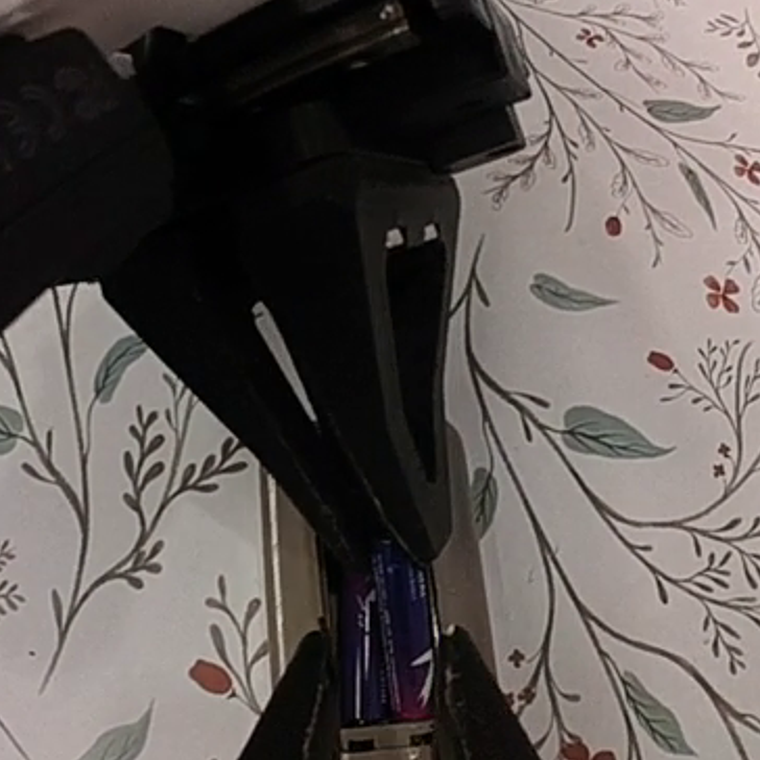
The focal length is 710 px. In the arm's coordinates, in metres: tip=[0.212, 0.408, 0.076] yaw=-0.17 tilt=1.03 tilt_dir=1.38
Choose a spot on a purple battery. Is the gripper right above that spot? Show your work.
Purple battery: at (401, 583)
Going straight down, the gripper lands at: (379, 670)
Offset right in the picture ≈ 0.005 m
Offset up in the picture ≈ 0.018 m
Picture right, in the arm's axes = (cos(yaw), sin(yaw)) = (cos(-0.17), sin(-0.17)) = (0.986, -0.169)
Picture up, in the arm's axes = (-sin(yaw), cos(yaw)) = (0.169, 0.986)
Move = offset right * picture right + offset up * picture up = 0.005 * (0.986, -0.169) + 0.018 * (0.169, 0.986) = (0.008, 0.017) m
New position = tip + move = (0.212, 0.408) + (0.008, 0.017) = (0.220, 0.425) m
Distance to move = sqrt(0.008^2 + 0.017^2) = 0.019 m
Lined up (within 0.02 m)? 0.019 < 0.02, so yes
